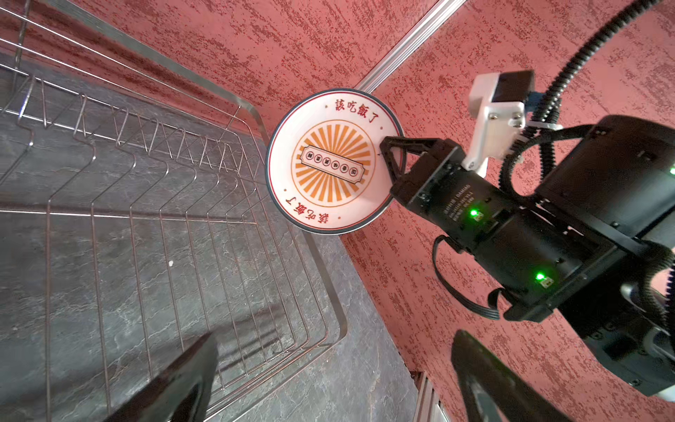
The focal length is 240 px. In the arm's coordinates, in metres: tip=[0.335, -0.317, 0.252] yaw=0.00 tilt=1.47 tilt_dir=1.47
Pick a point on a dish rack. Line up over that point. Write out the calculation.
Dish rack: at (153, 251)
Where the gripper would land: below the picture
Offset right in the picture ~ -0.068 m
Offset up in the picture ~ 0.167 m
Picture right, in the arm's axes = (cos(yaw), sin(yaw)) = (cos(0.00), sin(0.00)) = (1.000, 0.000)
Picture up, in the arm's axes = (-sin(yaw), cos(yaw)) = (0.000, 1.000)
Move = offset right * picture right + offset up * picture up = -0.068 * (1.000, 0.000) + 0.167 * (0.000, 1.000) = (-0.068, 0.167) m
New position = tip + move = (0.335, -0.317) + (-0.068, 0.167) = (0.267, -0.150) m
Distance to move = sqrt((-0.068)**2 + 0.167**2) = 0.180 m
Lined up before moving (within 0.02 m)? 0.180 >= 0.02, so no
